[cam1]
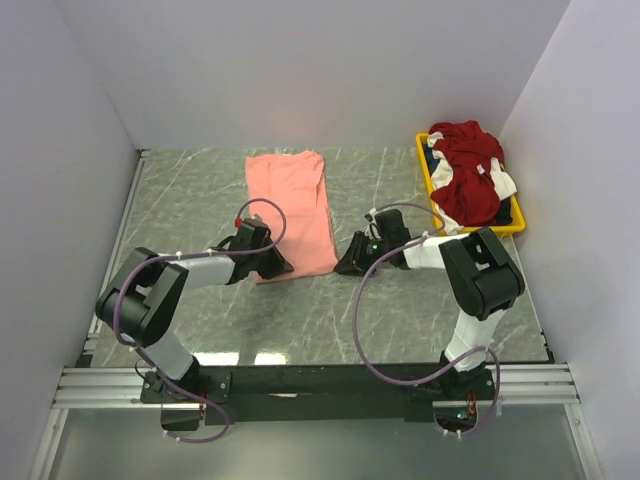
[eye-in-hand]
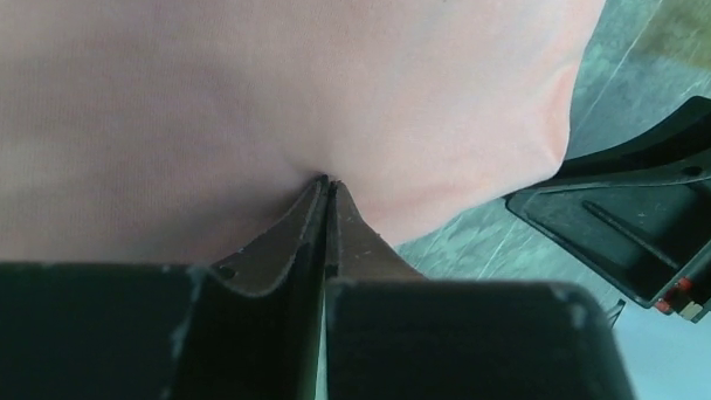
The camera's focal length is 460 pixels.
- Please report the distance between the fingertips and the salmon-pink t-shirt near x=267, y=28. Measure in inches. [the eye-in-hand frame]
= 2
